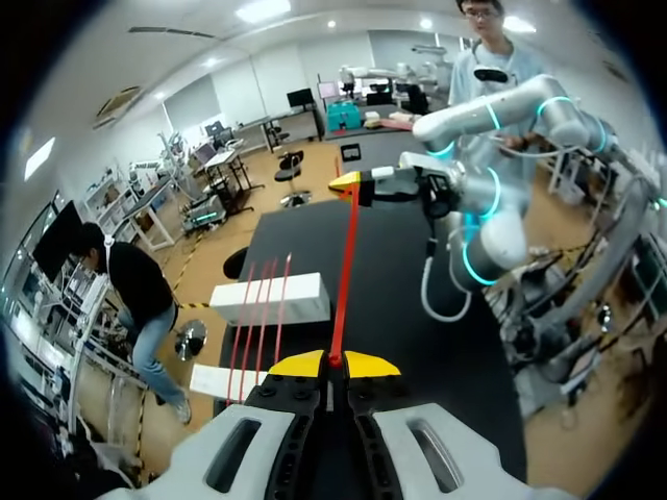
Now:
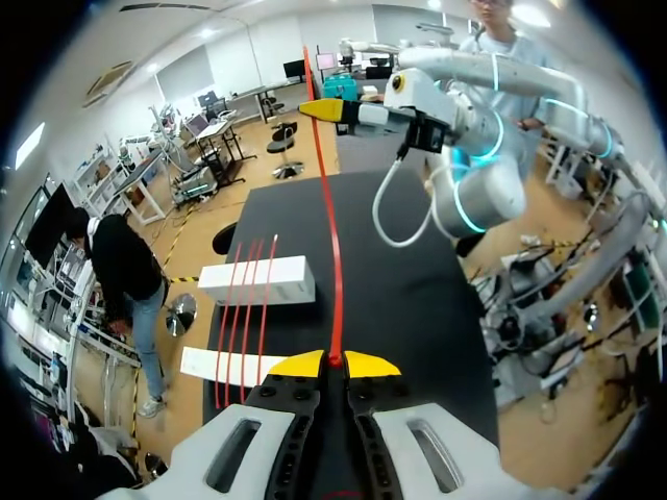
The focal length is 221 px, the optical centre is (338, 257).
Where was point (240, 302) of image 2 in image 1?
[253, 322]
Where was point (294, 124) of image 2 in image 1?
[300, 153]
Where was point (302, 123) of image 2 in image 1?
[308, 152]
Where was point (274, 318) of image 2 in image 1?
[289, 337]
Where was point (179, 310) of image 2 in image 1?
[189, 335]
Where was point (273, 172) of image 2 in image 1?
[281, 201]
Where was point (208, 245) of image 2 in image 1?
[219, 270]
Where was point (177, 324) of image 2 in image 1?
[186, 349]
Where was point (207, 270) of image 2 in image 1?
[220, 289]
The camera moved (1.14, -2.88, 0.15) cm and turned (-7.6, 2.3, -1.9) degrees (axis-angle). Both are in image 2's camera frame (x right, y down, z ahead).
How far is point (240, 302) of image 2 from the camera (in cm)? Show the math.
Match in image 1: (253, 322)
Lens distortion: too large to triangulate
Estimated depth: about 51.9 cm
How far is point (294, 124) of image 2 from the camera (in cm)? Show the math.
Match in image 1: (300, 153)
Lens distortion: too large to triangulate
Estimated depth: about 182.7 cm
